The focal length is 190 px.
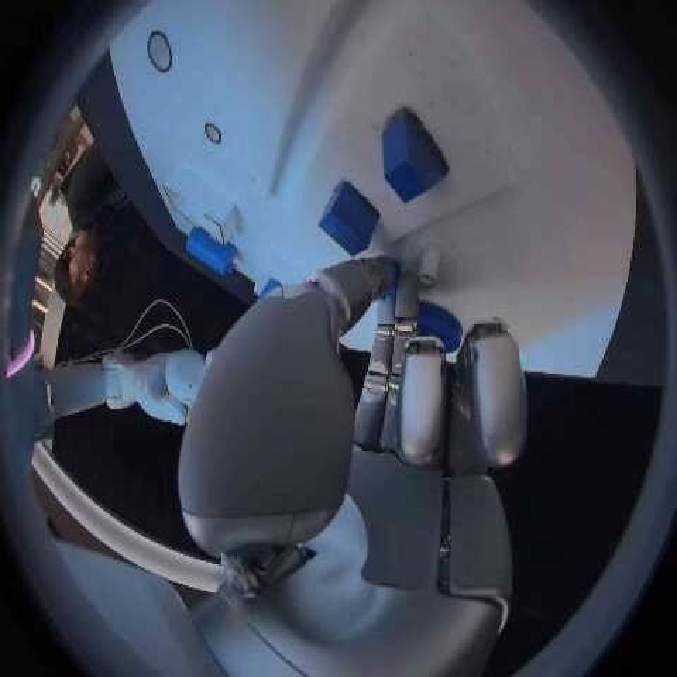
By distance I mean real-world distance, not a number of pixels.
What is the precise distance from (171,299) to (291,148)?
0.666m

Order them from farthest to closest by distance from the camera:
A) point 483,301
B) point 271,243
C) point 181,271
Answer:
point 181,271
point 271,243
point 483,301

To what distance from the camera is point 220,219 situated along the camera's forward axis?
127 millimetres

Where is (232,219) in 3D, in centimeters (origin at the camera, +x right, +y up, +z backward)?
(-9.3, 8.3, -13.7)

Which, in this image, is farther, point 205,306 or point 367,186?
point 205,306

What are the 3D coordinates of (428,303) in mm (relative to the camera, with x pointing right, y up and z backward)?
(65, 21, -132)

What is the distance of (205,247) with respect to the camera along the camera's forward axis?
18.8cm

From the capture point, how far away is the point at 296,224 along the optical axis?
11.9cm

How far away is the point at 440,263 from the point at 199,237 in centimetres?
24.7

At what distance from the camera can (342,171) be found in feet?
0.228

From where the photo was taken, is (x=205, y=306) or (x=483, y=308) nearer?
(x=483, y=308)

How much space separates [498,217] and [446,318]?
79 millimetres

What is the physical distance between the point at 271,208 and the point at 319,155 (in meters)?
0.061

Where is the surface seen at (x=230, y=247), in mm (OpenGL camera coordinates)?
(-137, 92, -207)

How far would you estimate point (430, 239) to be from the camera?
0.271 feet

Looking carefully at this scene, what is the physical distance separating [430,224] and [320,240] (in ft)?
0.240

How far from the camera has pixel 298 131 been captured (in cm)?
6.1

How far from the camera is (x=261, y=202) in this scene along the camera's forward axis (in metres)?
0.113

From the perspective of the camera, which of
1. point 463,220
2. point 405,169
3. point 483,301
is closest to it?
point 405,169

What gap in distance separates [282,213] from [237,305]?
60.6 cm

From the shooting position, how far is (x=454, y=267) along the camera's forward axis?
0.090 metres

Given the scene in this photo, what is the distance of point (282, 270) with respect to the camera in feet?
0.659

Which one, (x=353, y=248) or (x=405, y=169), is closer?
(x=405, y=169)
